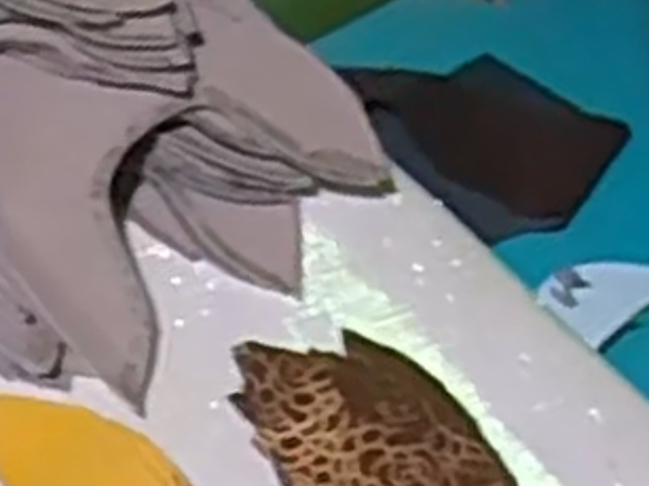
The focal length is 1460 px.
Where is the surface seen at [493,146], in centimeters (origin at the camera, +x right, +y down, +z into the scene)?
(9.3, -5.4, 85.4)

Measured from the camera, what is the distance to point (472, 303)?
0.619 metres

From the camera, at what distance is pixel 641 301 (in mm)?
794

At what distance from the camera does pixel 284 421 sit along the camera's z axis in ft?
1.882

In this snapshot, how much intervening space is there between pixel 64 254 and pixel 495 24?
1.389 feet

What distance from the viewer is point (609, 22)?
36.98 inches

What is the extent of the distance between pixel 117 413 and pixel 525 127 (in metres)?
0.367

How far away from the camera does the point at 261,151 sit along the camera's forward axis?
62.8 centimetres

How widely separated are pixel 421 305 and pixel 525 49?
0.347 metres

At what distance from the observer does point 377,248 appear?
2.074 feet

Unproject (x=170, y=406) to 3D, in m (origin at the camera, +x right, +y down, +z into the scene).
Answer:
(-0.061, 0.065, 0.582)

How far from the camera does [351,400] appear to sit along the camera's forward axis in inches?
22.72

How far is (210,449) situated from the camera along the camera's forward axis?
0.572 m

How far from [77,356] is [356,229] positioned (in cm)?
13.2

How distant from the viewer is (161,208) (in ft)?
2.105

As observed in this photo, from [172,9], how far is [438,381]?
0.192 metres

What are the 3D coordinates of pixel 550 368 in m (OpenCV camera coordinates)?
(0.088, 0.050, 0.601)

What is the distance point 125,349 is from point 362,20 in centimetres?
41.9

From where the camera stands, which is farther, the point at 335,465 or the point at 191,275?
the point at 191,275
